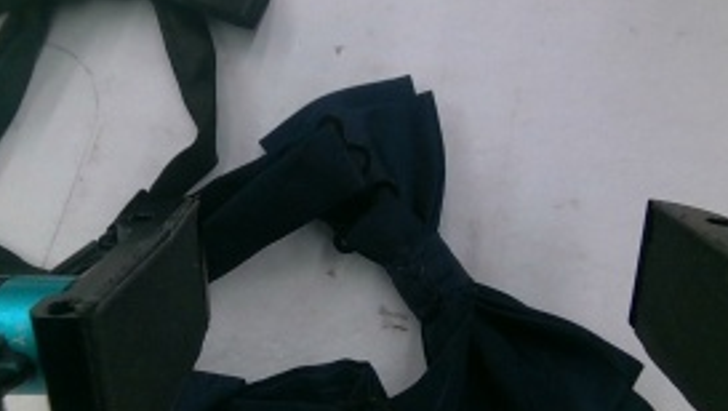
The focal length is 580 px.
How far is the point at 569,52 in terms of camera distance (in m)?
0.177

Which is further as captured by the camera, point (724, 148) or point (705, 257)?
point (724, 148)

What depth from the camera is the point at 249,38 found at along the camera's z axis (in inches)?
7.14

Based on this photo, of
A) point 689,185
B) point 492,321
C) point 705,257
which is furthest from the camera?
point 689,185

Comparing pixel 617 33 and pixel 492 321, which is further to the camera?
pixel 617 33

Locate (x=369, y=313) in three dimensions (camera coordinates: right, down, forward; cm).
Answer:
(0.1, 2.9, 15.8)

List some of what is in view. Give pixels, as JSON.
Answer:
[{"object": "navy bow tie", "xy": [518, 390]}]

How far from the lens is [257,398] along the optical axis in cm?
14.0

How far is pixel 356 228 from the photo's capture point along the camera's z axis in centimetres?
14.8

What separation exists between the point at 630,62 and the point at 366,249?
10.0cm

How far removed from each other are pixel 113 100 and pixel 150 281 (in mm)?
117

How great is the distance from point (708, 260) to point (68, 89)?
0.176 meters

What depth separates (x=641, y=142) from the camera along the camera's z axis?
168mm

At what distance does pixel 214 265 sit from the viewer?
0.498ft

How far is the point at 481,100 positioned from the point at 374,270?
0.199ft

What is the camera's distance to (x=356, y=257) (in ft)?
0.531

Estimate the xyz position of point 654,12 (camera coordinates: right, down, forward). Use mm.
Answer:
(91, -60, 180)

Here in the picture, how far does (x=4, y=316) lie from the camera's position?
0.073 m
